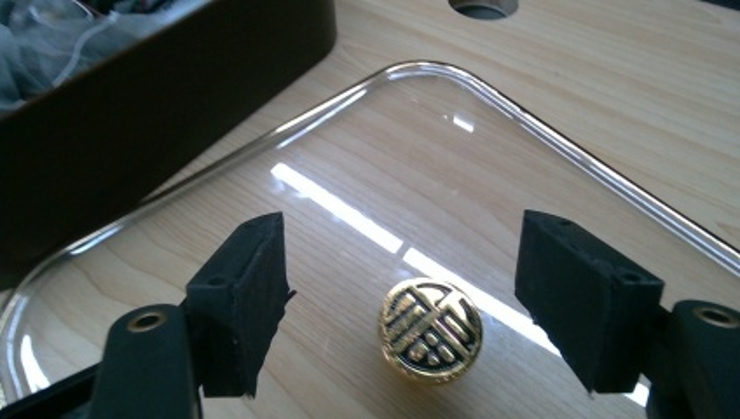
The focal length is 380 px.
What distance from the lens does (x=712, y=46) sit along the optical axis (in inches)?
9.45

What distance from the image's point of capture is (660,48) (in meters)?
0.240

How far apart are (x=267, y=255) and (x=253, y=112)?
14.9cm

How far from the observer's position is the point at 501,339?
14.4 centimetres

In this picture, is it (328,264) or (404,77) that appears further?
(404,77)

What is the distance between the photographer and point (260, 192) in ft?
0.595

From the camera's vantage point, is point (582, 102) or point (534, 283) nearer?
point (534, 283)

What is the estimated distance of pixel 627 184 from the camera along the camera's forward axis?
0.598 feet

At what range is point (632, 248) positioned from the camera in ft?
0.539

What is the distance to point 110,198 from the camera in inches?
6.50

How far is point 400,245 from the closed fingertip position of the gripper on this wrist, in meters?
0.054

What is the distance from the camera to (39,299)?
15.3 centimetres

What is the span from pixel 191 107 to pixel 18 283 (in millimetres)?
102

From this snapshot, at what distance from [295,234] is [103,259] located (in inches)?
3.27

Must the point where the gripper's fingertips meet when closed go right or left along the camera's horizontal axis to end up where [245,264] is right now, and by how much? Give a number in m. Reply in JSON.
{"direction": "left", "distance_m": 0.033}

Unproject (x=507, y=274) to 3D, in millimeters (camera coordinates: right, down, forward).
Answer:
(58, 27, 158)

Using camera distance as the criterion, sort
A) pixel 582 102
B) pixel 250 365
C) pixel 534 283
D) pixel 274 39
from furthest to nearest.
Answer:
pixel 582 102, pixel 274 39, pixel 534 283, pixel 250 365

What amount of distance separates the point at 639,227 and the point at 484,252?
2.88 inches

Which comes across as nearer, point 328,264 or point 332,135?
point 328,264

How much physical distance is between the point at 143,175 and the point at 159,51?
0.056 metres

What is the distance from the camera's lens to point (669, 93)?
21.7 centimetres

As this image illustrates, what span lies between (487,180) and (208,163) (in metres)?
0.139

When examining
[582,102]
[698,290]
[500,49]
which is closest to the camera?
[698,290]

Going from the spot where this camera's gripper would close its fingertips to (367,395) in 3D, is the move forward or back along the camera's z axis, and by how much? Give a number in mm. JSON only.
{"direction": "forward", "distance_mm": 22}

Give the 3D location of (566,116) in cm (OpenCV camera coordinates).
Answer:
(10.9, -5.2, 20.8)

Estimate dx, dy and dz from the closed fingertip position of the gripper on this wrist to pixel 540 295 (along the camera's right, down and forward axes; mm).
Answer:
(31, 12, -24)

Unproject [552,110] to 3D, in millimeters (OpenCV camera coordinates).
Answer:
(103, -56, 210)
